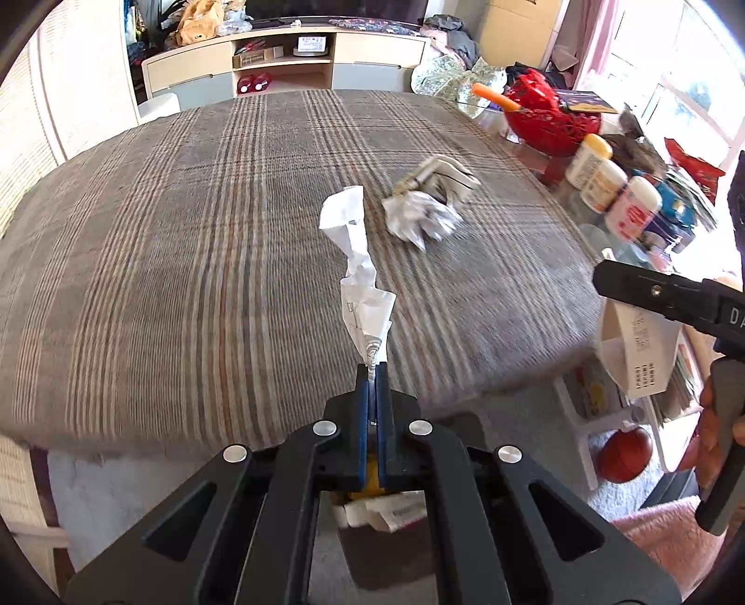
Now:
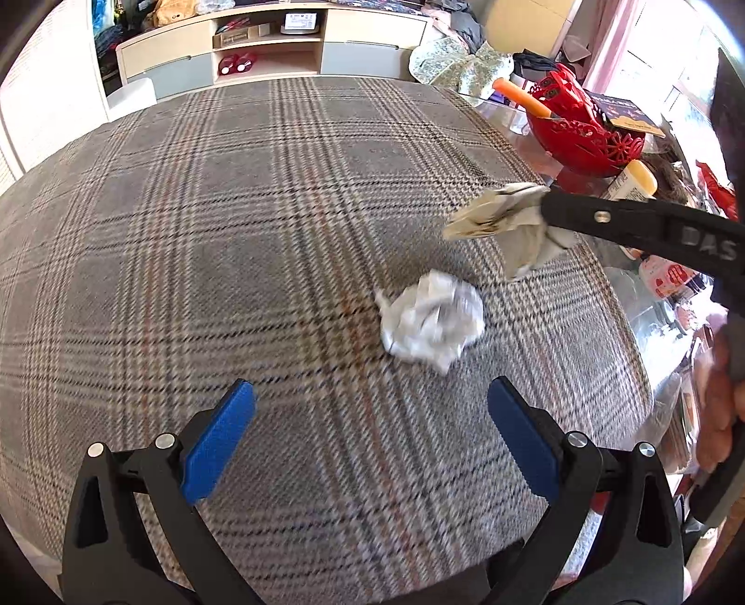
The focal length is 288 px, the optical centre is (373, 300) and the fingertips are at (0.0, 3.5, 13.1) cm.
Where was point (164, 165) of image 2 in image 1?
[232, 139]
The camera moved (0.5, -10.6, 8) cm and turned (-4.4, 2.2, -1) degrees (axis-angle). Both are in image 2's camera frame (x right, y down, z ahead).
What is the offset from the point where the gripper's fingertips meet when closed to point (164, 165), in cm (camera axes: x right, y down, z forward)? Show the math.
Match in image 1: (232, 139)
Lens distortion: too large to triangulate
Estimated depth ≈ 19.0 cm
Right of the camera ≈ -19.3 cm
Down from the camera ≈ -12.4 cm
From the fingertips = (right, down, depth) - fingertips = (-19.3, -12.4, 19.0) - (0.0, 3.5, 13.1) = (-19.3, -15.9, 5.9) cm
Between the fingers? no
